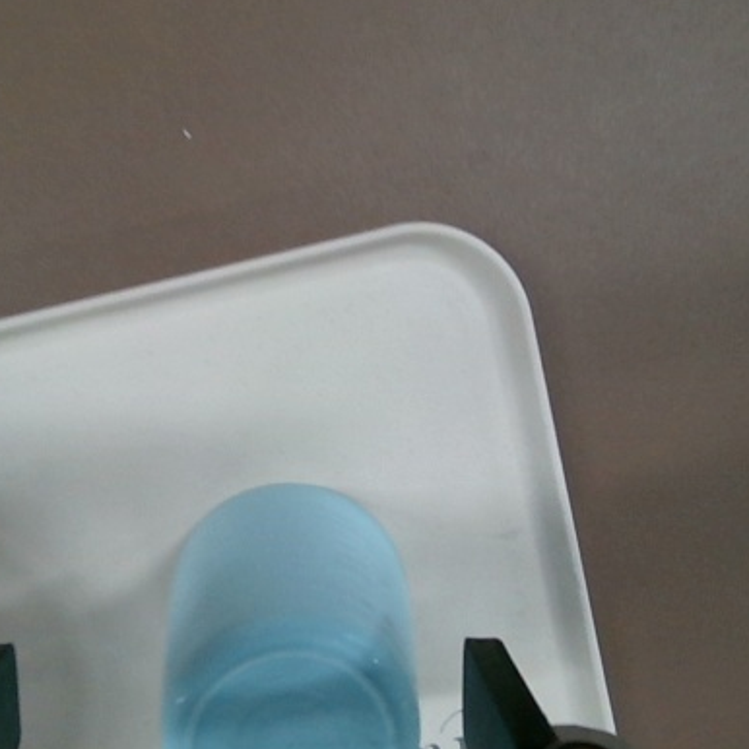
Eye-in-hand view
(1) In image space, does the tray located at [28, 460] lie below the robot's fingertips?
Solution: No.
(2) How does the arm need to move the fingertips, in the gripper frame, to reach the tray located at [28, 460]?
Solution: Left: 7.2 cm, up: 2.8 cm and forward: 7.3 cm.
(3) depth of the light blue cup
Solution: Approx. 14.7 cm.
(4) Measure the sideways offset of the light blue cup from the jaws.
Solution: Right: 1.0 cm.
